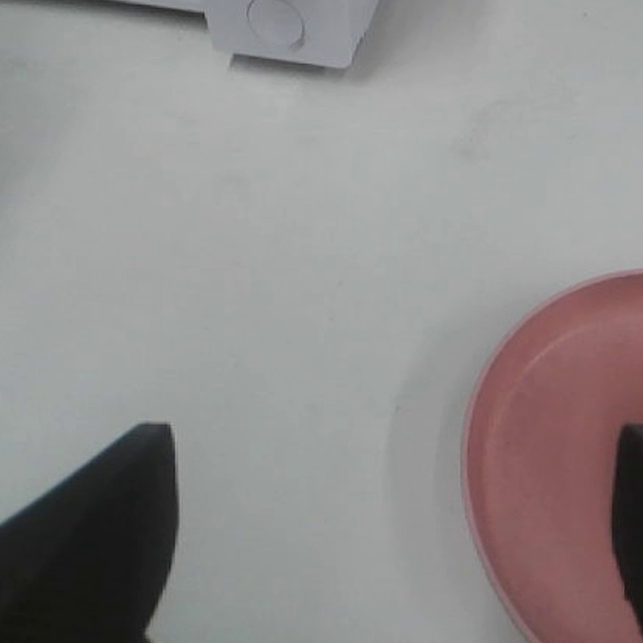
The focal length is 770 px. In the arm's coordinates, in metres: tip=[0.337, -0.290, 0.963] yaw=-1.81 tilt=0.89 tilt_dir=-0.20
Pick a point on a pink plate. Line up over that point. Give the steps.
Pink plate: pixel (561, 447)
Where the gripper would land: (412, 630)
Gap right in the picture ≈ 0.068 m
Gap up in the picture ≈ 0.075 m
Picture right, in the arm's axes = (cos(yaw), sin(yaw)) = (cos(-1.81), sin(-1.81)) = (-0.237, -0.972)
Picture up, in the arm's axes = (-sin(yaw), cos(yaw)) = (0.972, -0.237)
Move = gap right × picture right + gap up × picture up = 0.068 × (-0.237, -0.972) + 0.075 × (0.972, -0.237) = (0.057, -0.084) m
Goal = tip + move = (0.337, -0.290) + (0.057, -0.084) = (0.394, -0.374) m
Length of the move = √(0.057² + (-0.084)²) = 0.102 m
Lined up already (within 0.02 m)? 0.102 ≥ 0.02, so no
